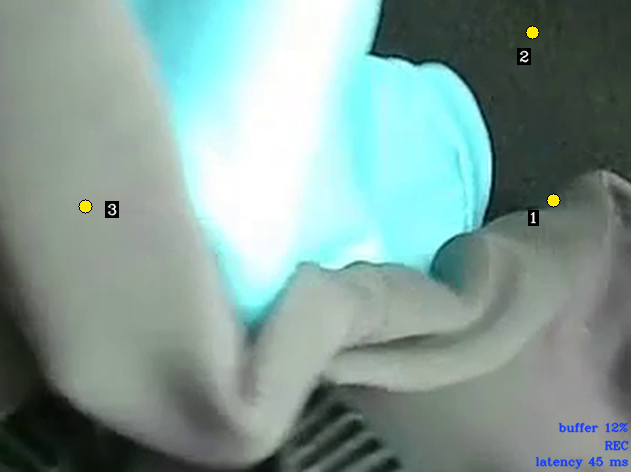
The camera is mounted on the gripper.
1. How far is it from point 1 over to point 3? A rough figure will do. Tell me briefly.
I'd say 19 centimetres.
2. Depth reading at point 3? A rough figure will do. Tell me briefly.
Maybe 13 centimetres.
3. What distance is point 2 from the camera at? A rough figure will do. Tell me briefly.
31 centimetres, roughly.
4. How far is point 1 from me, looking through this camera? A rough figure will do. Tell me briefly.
It's 29 centimetres away.
